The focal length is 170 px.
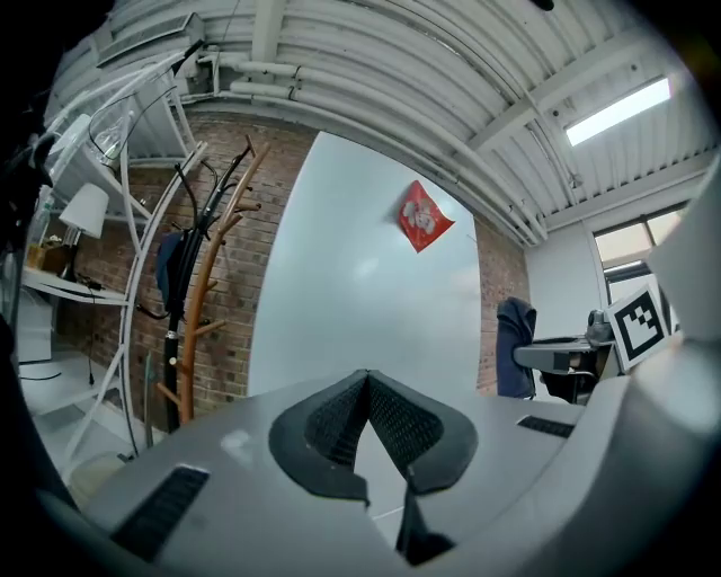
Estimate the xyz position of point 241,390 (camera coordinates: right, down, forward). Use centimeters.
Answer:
(-56.8, 48.2, 61.9)

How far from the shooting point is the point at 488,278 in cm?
148.6

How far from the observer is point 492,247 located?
5.413 ft

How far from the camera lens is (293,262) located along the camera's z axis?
239mm

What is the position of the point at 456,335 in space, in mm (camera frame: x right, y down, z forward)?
(213, 111, 356)

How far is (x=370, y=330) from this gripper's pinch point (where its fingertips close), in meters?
0.161

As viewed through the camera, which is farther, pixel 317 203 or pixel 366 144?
pixel 366 144

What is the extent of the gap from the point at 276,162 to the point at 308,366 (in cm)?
119.3

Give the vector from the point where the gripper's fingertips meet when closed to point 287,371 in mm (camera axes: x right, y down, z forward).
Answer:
(-114, 64, 102)

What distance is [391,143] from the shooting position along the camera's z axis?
1.073m

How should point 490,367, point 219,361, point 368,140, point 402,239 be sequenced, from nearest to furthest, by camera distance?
1. point 402,239
2. point 219,361
3. point 368,140
4. point 490,367

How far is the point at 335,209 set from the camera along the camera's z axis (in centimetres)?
27.8

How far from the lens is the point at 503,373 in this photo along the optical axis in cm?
17.8

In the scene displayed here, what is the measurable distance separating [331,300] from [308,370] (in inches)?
4.26

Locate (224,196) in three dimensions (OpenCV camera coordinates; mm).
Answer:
(-769, -500, 720)

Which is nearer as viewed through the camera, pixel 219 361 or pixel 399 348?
pixel 399 348

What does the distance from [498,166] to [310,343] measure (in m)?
2.351

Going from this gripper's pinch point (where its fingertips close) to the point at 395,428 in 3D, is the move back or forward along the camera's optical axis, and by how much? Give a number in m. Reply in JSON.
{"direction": "back", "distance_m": 0.038}

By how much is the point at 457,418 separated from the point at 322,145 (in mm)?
437

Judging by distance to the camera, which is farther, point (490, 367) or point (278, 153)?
point (490, 367)

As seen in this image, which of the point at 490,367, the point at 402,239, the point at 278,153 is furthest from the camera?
the point at 490,367

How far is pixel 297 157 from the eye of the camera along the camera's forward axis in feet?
3.023

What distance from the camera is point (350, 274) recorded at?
27.1 cm

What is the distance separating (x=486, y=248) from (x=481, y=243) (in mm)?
91

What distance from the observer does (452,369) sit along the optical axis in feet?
1.105

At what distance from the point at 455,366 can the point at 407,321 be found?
18.3 cm

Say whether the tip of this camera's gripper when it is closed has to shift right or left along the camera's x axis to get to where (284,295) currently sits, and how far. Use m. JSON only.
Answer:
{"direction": "left", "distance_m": 0.120}
